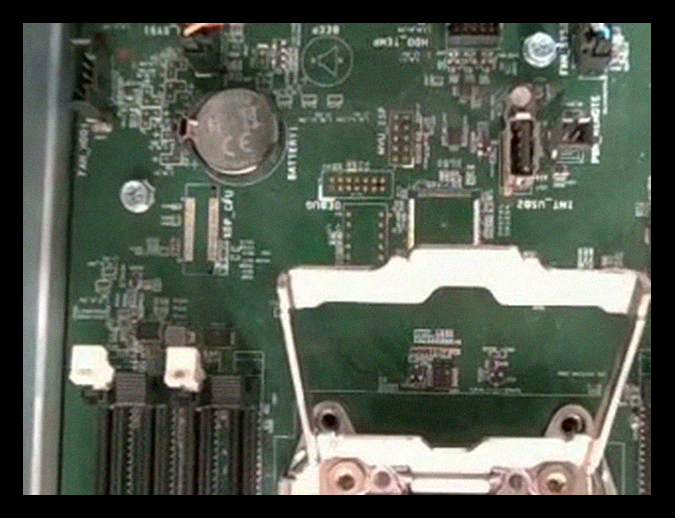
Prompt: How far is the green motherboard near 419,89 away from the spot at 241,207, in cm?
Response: 5.0

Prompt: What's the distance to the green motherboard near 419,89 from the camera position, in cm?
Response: 18.7

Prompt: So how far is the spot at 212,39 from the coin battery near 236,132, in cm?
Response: 2.1

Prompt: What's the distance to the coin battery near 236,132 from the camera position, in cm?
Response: 18.3

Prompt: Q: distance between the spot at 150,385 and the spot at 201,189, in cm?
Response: 4.8

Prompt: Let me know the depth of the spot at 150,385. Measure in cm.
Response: 17.0

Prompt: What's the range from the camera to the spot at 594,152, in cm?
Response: 18.1

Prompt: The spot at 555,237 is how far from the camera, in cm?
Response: 18.0

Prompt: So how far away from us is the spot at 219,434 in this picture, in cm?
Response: 17.9

